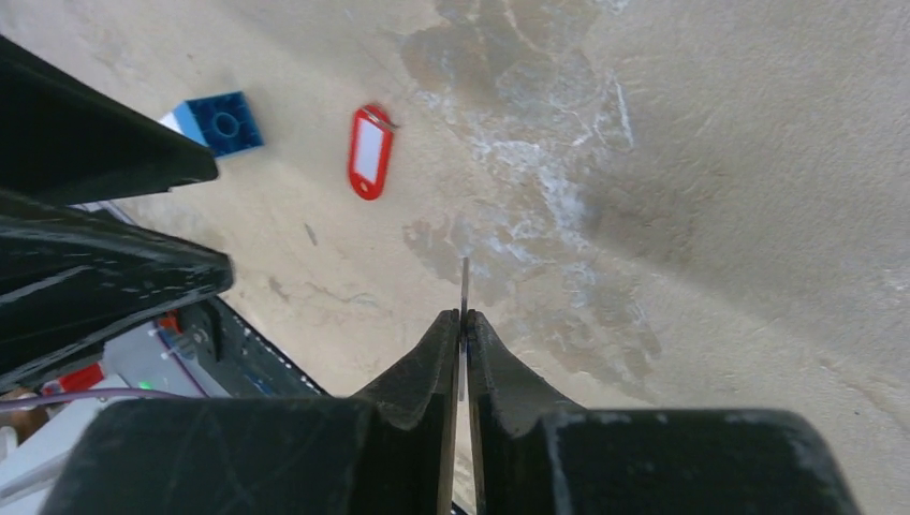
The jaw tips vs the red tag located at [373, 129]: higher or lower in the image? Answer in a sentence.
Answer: The jaw tips are lower in the image.
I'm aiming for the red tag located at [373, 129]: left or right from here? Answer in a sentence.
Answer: From the hand's current position, the red tag located at [373, 129] is to the left.
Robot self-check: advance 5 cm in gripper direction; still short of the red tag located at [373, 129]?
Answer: yes
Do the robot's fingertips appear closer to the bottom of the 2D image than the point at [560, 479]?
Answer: No.
